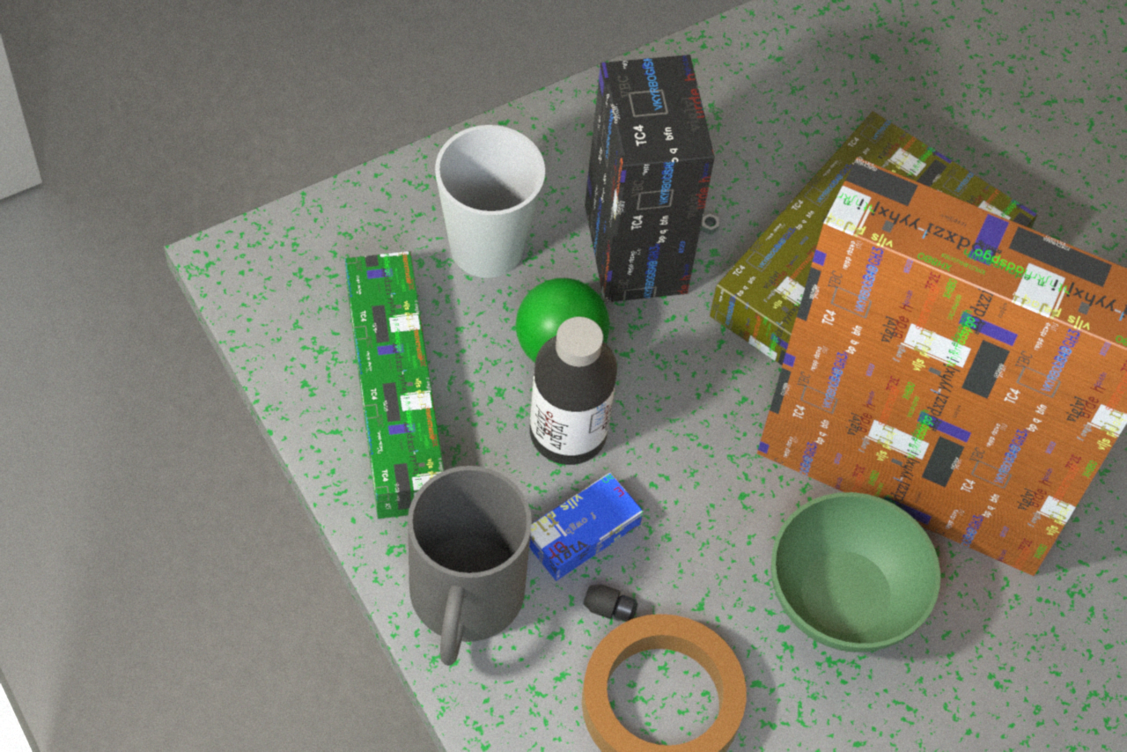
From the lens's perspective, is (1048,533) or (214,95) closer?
(1048,533)

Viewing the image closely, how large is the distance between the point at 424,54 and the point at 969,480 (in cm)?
156.0

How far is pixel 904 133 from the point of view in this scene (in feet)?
5.105

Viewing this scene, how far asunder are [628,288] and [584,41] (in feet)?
4.424

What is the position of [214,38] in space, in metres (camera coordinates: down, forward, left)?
(-0.449, 2.766, 0.465)

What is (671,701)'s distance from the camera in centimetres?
136.8

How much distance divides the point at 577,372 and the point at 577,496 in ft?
0.326

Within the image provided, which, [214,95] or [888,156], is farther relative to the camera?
[214,95]

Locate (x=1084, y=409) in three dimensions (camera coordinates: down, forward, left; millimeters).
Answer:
(20, 1245, -312)

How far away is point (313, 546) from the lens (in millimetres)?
2406

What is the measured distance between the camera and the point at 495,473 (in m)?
1.329

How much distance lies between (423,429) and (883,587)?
0.331 m

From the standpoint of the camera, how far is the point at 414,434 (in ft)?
4.634

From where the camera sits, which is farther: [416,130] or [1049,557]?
[416,130]

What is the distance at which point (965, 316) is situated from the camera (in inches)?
48.16

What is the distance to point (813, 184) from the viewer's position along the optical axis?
5.013ft

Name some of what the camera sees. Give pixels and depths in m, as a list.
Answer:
- bottle [572, 394]: 1.371 m
- plug [609, 602]: 1.380 m

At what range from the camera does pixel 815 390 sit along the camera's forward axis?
1.362 m
